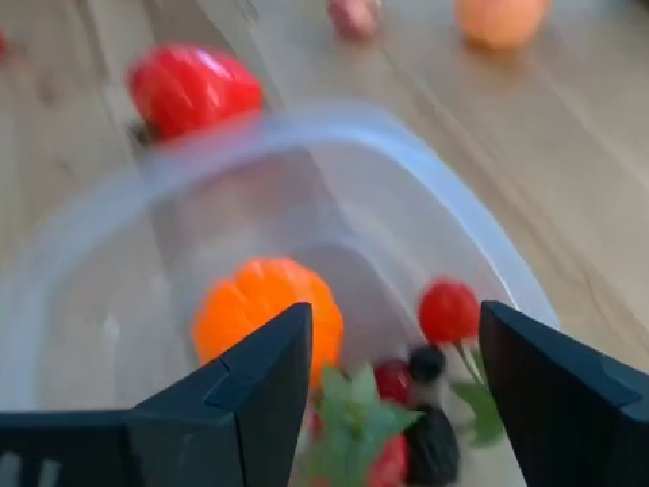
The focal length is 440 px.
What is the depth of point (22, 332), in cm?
19.4
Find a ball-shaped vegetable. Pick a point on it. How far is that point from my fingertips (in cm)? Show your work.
Where the fingertips would meet: at (403, 322), depth ≈ 10.9 cm
Ball-shaped vegetable: at (500, 22), depth ≈ 24.1 cm
Forward = object depth - fingertip depth = 24.1 - 10.9 = 13.2 cm
Right of the fingertips ≈ 6.7 cm
Down from the fingertips ≈ -14.2 cm
Straight-line distance = √(forward² + right² + down²) = √(13.2² + 6.7² + (-14.2)²) = 20.5 cm
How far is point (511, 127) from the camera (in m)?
0.232
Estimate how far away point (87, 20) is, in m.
0.295
